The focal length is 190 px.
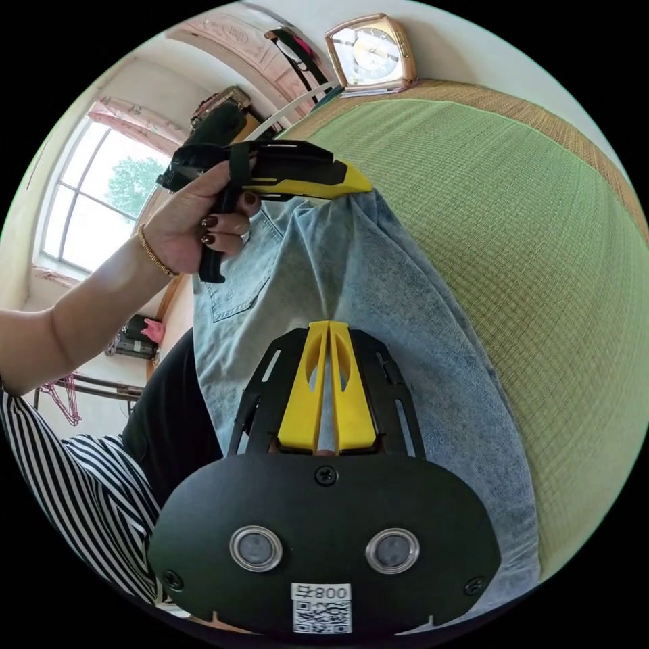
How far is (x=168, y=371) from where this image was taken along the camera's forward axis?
27.1 centimetres

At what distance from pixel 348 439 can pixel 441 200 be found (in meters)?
0.240

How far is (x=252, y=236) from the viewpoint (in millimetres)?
278

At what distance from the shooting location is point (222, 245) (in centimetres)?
13.7

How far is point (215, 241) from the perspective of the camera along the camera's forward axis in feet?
0.432

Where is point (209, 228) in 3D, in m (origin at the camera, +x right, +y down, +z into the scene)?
(-0.095, -0.083, 0.123)

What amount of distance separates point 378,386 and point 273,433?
0.047 m

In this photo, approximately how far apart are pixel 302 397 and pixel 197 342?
0.287m

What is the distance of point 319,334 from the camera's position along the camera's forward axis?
108 mm

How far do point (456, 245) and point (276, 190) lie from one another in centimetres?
17.0

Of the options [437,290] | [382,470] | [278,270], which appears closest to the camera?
[382,470]

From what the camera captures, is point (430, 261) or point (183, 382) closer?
point (430, 261)

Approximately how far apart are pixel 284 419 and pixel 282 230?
24.9 cm

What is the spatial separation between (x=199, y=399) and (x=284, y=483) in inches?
12.01

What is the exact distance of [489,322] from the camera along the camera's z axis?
120 mm

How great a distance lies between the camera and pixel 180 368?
0.275 m

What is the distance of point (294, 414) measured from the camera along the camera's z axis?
67mm

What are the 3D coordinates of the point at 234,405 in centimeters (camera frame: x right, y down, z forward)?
(-12.1, 9.8, 22.0)

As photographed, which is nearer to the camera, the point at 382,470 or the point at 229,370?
the point at 382,470

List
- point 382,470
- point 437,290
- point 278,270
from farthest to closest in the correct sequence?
point 278,270, point 437,290, point 382,470

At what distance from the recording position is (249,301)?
0.245 metres

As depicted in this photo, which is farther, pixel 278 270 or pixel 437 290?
pixel 278 270

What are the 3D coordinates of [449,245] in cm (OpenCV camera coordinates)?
(11.6, -8.1, 14.8)
